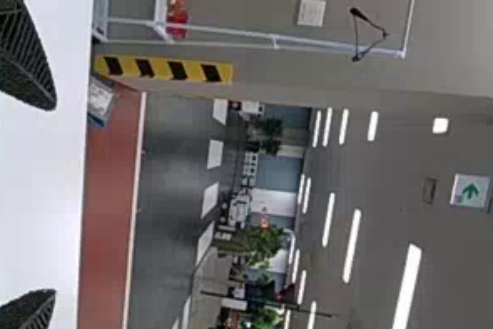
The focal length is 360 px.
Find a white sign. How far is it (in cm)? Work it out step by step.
Pixel: (473, 186)
Opposite edges: (469, 205), (472, 175)
Size in the image = √((472 - 469)² + (205 - 175)²) = 30 px
Real size ≈ 21.6 cm
Distance = focal length × real size / size in the image = 360 × 21.6 / 30 = 259.2 cm
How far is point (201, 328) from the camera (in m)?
7.988
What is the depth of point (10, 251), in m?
0.354
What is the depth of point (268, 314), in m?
12.295
